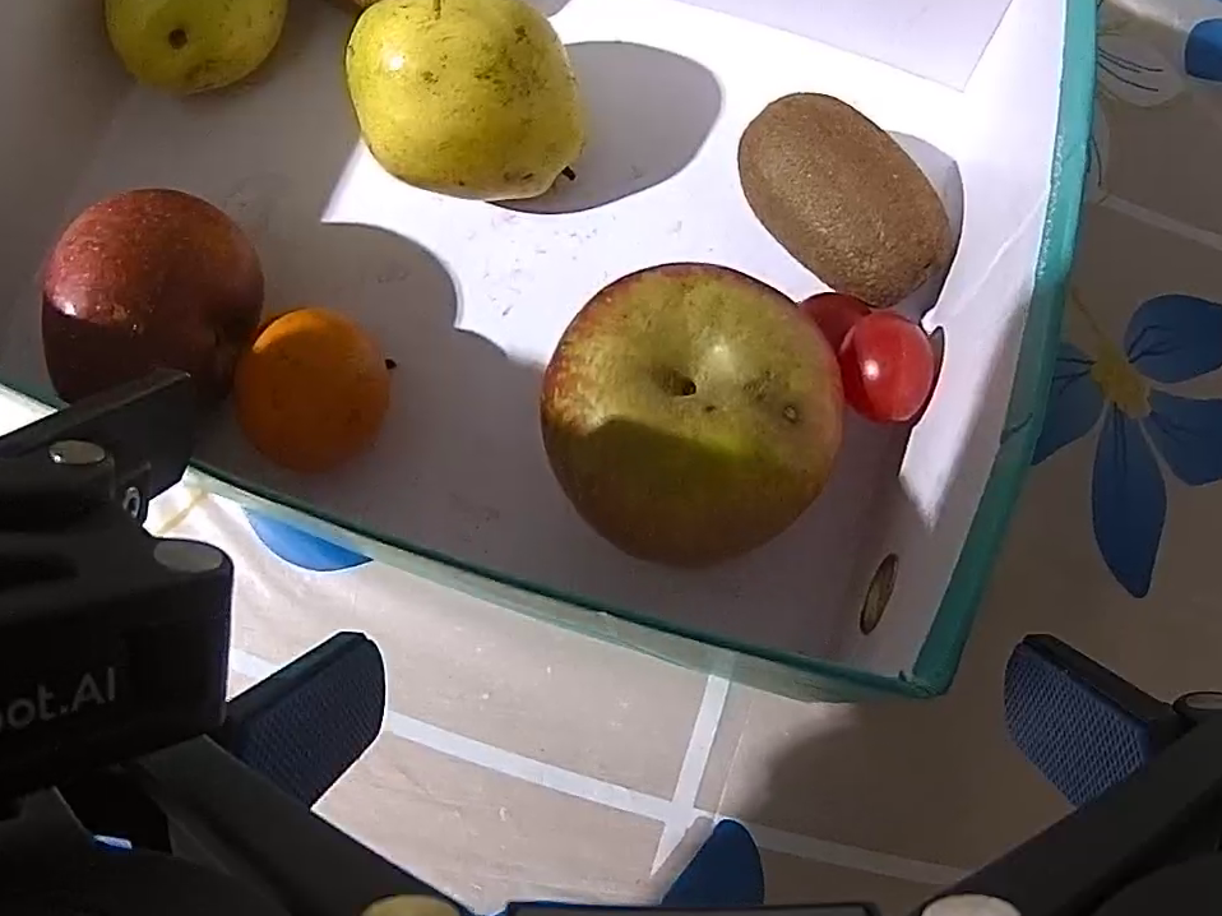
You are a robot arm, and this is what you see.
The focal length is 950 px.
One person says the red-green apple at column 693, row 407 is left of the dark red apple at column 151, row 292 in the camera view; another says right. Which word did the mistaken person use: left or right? left
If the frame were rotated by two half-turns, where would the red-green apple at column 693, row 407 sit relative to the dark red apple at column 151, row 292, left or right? right
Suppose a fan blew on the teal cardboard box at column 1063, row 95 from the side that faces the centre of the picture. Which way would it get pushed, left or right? right
